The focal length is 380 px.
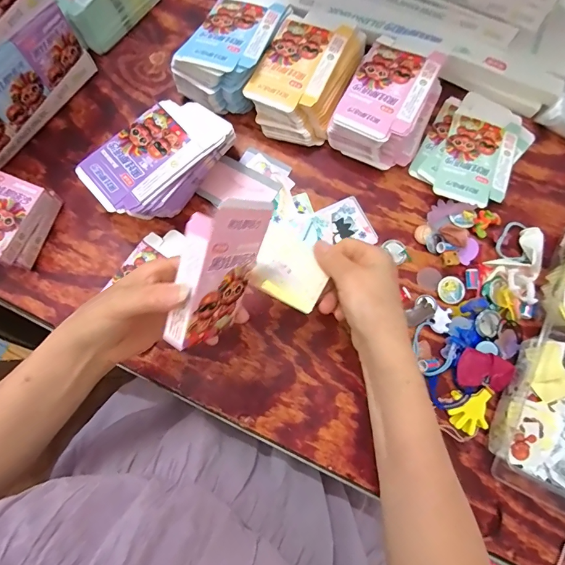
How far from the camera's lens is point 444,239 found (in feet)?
1.426

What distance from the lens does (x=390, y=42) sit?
0.454 metres

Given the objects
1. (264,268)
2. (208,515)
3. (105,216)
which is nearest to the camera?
(208,515)

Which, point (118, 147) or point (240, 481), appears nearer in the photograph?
point (240, 481)

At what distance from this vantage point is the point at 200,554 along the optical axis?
22.8 centimetres

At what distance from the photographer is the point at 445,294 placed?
0.428 m

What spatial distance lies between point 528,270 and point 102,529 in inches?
18.20

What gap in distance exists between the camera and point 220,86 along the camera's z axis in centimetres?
44.2

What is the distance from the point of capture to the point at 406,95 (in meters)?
0.427

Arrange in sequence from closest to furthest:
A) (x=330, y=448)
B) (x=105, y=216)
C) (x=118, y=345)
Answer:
(x=118, y=345)
(x=330, y=448)
(x=105, y=216)

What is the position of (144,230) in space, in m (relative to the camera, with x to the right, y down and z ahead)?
(-0.166, -0.063, 0.451)

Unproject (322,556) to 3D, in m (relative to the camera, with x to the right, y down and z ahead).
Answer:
(0.038, 0.261, 0.358)

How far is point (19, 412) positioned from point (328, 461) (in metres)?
0.288

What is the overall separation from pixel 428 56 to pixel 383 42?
5.7 cm

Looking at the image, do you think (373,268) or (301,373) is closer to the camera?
(373,268)

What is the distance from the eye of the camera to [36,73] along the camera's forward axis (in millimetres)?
429

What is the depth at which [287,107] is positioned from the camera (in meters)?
0.433

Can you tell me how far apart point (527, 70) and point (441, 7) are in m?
0.131

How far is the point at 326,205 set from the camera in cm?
45.8

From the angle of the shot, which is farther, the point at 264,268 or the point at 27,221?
the point at 27,221

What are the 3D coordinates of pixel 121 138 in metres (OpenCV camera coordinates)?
(-0.178, -0.159, 0.415)

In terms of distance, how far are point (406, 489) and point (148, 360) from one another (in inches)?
11.19

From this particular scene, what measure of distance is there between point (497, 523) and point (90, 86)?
0.695 m
